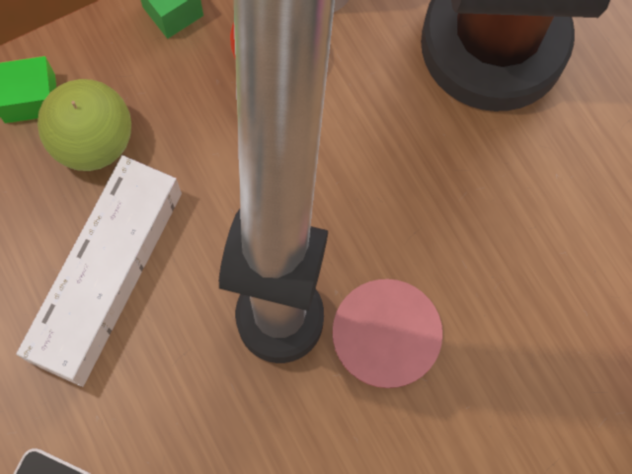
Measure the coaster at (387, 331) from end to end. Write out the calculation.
Physical size ≈ 8.8 cm
Edges: (387, 279), (387, 387)
Size in the image = 387 - 279 = 108 px
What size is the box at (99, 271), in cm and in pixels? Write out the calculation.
Physical size ≈ 17.9 cm
Edges: (49, 370), (152, 168)
Size in the image = √((152 - 49)² + (370 - 168)²) = 227 px
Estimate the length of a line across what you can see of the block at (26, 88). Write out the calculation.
Physical size ≈ 5.1 cm
Edges: (22, 59), (31, 119)
Size in the image = √((31 - 22)² + (119 - 59)²) = 61 px
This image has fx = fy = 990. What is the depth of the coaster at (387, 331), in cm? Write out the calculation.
Distance from the camera = focal length · physical size / size in the image = 990 · 8.8 / 108 = 80.7 cm
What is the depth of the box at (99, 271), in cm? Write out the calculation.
Distance from the camera = focal length · physical size / size in the image = 990 · 17.9 / 227 = 78.1 cm
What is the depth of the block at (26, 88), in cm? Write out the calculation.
Distance from the camera = focal length · physical size / size in the image = 990 · 5.1 / 61 = 82.8 cm
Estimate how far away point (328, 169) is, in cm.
84.6
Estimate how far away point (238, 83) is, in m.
0.440
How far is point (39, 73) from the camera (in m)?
0.831
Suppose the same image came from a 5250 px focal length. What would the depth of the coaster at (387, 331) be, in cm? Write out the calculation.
Distance from the camera = focal length · physical size / size in the image = 5250 · 8.8 / 108 = 427.8 cm
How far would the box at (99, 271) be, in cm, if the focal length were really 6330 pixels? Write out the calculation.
Distance from the camera = focal length · physical size / size in the image = 6330 · 17.9 / 227 = 499.1 cm
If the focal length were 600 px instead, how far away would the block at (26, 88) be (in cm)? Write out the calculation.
Distance from the camera = focal length · physical size / size in the image = 600 · 5.1 / 61 = 50.2 cm
